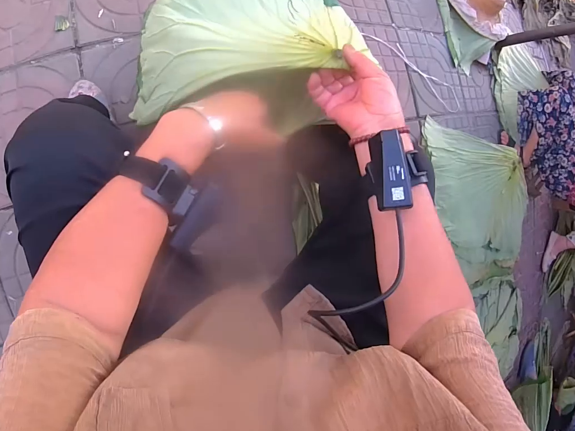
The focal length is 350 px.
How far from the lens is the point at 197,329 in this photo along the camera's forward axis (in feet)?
1.06

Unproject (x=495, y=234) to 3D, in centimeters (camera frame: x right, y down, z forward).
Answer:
(75.1, 6.2, 107.1)

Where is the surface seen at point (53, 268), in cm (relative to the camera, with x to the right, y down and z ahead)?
(-17.9, 4.1, 21.9)

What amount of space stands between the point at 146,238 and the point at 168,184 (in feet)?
0.16

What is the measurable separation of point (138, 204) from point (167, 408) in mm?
156

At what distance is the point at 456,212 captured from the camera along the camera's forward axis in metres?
1.01

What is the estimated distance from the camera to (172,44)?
1.331ft

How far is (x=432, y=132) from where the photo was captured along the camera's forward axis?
1002mm

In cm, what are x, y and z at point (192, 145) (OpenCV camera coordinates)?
(-7.8, -5.8, 27.3)

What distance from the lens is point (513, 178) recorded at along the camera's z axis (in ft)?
3.25

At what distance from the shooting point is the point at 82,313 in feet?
0.71

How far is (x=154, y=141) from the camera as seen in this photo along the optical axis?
0.889 ft

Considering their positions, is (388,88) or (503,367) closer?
(388,88)

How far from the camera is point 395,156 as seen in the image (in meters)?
0.30

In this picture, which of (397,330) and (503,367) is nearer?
(397,330)

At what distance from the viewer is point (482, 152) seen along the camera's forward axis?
1001mm

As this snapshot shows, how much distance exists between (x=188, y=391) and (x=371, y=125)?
0.976 ft

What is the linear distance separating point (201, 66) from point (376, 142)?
231 mm

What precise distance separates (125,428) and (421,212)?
0.30 metres

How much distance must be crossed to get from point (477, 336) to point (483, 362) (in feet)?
0.11
